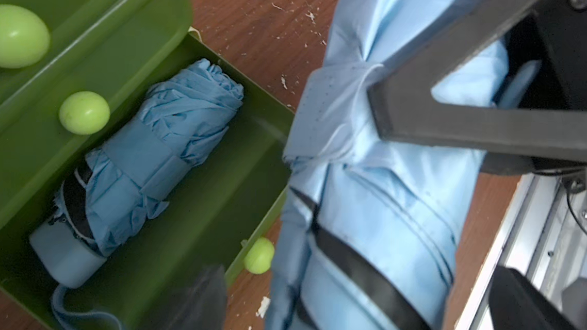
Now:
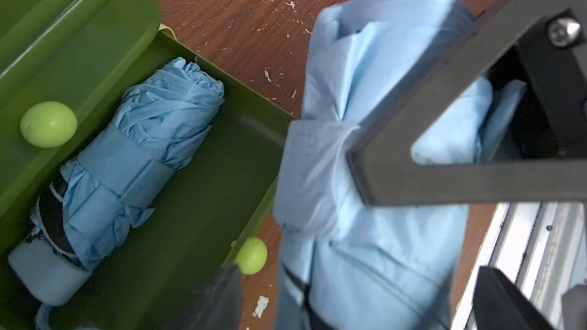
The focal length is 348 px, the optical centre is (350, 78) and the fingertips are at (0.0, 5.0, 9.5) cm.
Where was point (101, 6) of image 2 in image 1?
[141, 6]
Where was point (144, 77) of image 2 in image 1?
[169, 76]
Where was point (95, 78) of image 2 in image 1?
[128, 72]
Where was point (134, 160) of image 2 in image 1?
[156, 153]
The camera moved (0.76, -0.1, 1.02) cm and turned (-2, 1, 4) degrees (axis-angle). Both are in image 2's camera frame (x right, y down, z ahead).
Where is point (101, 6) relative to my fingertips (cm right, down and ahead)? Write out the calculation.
In image 1: (141, 6)
Lens distortion: small
With the camera's turn undone = (141, 6) rotated by (2, -1, -4) degrees = (126, 8)
Shift in x = 126 - 101 = 25 px
Pixels from centre = 126 - 350 = -224 px
Depth = (focal length * move right - pixels from centre * move ahead) / shift = (348 * 0.76 - (-224) * 1.02) / 25 = (264.48 - (-228.48)) / 25 = 492.96 / 25 = 19.7 cm
Right of the camera: about -14.1 cm
Down from the camera: about -3.9 cm
From the fingertips = (right, down, depth) - fingertips = (-14.1, -3.9, 19.7) - (0.0, 5.0, 9.5) = (-14.1, -8.9, 10.2) cm
Between the fingers? no
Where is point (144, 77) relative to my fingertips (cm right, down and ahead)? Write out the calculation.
In image 1: (169, 76)
Lens distortion: small
With the camera's turn undone = (169, 76) rotated by (2, -1, -4) degrees = (161, 77)
Shift in x = 161 - 144 = 17 px
Pixels from centre = 161 - 350 = -189 px
Depth = (focal length * move right - pixels from centre * move ahead) / shift = (348 * 0.76 - (-189) * 1.02) / 17 = (264.48 - (-192.78)) / 17 = 457.26 / 17 = 26.9 cm
Right of the camera = (x - centre x) * depth / focal length = (144 - 350) * 26.9 / 348 = -15.9 cm
Down from the camera = (y - centre y) * depth / focal length = (77 - 78) * 26.9 / 348 = -0.1 cm
From the fingertips = (right, down, depth) - fingertips = (-15.9, -0.1, 26.9) - (0.0, 5.0, 9.5) = (-15.9, -5.1, 17.4) cm
Between the fingers? no
